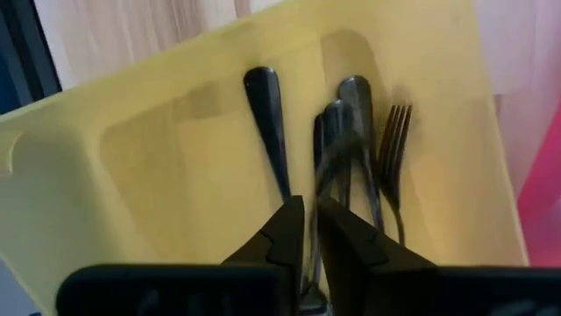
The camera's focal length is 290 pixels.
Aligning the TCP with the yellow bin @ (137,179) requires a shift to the left.
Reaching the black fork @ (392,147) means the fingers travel 55 mm to the right, 2 mm up and 68 mm forward.
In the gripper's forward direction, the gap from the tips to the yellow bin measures 49 mm.
